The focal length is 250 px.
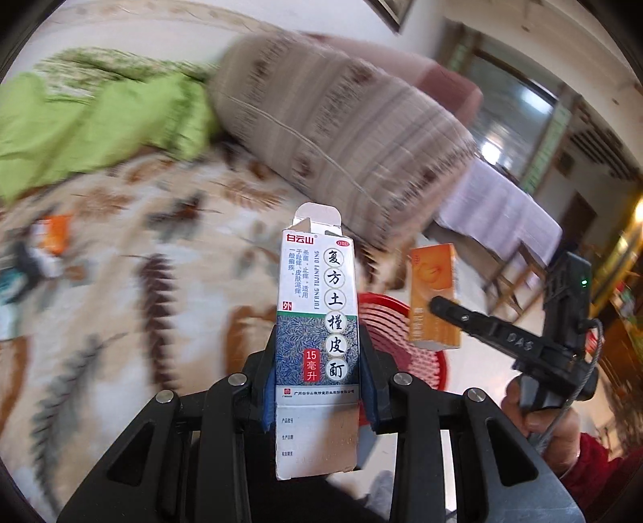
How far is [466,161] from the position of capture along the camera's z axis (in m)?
0.37

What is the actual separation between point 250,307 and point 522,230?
192.8 cm

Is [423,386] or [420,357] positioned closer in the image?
[423,386]

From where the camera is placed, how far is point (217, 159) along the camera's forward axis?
0.62 metres

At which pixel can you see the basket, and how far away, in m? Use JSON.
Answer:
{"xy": [385, 322], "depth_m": 0.416}

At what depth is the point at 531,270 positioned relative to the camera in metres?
1.09

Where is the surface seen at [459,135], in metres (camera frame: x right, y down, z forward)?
(0.256, -0.243, 0.353)

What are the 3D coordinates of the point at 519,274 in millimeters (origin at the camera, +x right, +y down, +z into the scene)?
(1280, 39, 1217)

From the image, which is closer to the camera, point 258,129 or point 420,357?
point 420,357

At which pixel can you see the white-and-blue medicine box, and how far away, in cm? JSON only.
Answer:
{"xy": [317, 322], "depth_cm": 9.7}

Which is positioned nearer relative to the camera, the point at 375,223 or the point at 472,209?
the point at 375,223

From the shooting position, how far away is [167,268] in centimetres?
29.5

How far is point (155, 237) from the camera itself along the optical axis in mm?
330

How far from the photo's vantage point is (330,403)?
0.09 metres

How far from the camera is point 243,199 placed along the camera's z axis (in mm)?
501

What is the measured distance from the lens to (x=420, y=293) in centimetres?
23.0

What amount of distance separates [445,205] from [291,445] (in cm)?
190.0

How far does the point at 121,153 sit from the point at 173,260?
17.69 inches

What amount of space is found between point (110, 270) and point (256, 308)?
22.1 cm
